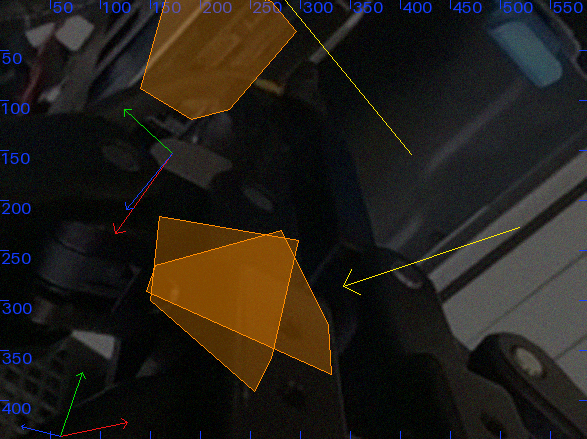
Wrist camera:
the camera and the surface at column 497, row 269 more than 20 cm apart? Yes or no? yes
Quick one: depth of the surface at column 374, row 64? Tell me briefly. I'd say 26.3 cm.
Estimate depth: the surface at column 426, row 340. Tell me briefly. Roughly 11.3 cm from the viewpoint.
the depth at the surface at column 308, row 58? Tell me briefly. The surface at column 308, row 58 sits about 17.6 cm away.
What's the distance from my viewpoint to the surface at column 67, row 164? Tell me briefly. It's about 10.2 cm away.
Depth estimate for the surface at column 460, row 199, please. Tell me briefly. I'd estimate 19.7 cm.
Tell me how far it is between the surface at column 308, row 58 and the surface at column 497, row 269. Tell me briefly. Just about 24.5 cm.
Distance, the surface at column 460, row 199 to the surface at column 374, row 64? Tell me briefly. approx 7.8 cm
